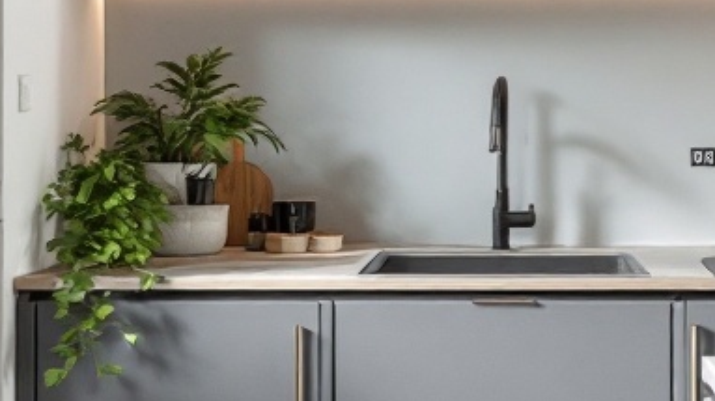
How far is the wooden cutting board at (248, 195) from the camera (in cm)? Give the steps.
Edge pixels: (240, 143), (240, 248)
Actual size ≈ 22.9 cm
Apparent size = 248 − 143 = 105 px
Focal length ≈ 1480 px
Distance from the camera = focal length × actual size / apparent size = 1480 × 22.9 / 105 = 322.8 cm
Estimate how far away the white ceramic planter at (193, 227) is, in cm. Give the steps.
Edge pixels: (161, 230), (228, 230)
Actual size ≈ 13.5 cm
Apparent size = 228 − 161 = 67 px
Distance from the camera = focal length × actual size / apparent size = 1480 × 13.5 / 67 = 298.2 cm
